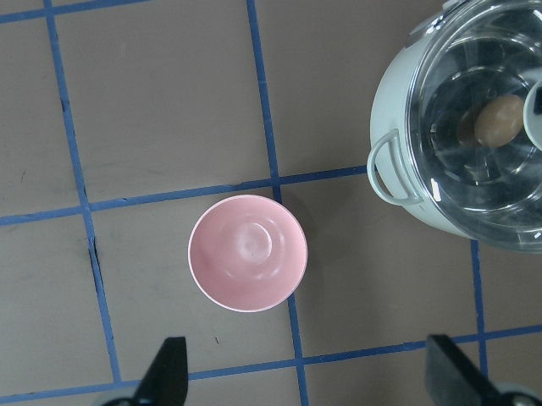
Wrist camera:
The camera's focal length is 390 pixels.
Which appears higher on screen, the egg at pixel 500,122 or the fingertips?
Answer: the egg at pixel 500,122
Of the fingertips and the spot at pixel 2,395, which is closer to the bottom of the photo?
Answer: the spot at pixel 2,395
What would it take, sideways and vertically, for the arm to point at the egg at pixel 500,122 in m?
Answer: 0.223 to the right / 0.116 up
